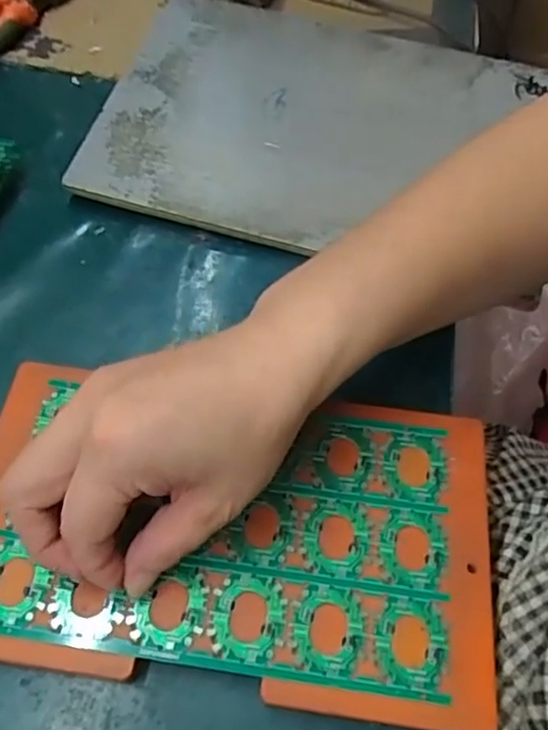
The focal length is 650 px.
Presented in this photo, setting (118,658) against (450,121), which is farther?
(450,121)

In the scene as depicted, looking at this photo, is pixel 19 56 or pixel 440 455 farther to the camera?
pixel 19 56

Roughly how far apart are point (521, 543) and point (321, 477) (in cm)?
14.8

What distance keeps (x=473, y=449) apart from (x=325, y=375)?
110 mm

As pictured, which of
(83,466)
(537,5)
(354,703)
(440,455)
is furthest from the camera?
(537,5)

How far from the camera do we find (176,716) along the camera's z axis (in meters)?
0.271

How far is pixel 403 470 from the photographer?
0.312 metres

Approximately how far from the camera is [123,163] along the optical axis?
419mm

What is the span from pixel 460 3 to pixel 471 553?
0.497 m

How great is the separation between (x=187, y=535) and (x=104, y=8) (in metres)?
0.468

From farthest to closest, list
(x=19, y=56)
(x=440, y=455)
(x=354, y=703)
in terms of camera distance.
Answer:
(x=19, y=56)
(x=440, y=455)
(x=354, y=703)

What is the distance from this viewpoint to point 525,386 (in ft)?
2.507

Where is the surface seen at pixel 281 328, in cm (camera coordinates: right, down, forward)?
(0.3, -1.5, 25.5)

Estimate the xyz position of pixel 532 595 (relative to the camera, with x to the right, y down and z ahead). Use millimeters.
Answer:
(137, 122, 348)

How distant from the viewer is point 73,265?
39.4 centimetres

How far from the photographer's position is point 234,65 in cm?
45.7

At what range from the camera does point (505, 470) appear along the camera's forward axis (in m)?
0.439

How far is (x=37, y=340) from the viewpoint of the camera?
14.52 inches

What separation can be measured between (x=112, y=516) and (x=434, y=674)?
5.75 inches

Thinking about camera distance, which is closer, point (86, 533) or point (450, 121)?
point (86, 533)

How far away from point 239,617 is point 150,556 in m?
0.050

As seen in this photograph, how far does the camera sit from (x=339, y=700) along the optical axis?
26.2 cm

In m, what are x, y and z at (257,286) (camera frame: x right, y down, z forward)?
(-0.010, -0.048, 0.392)
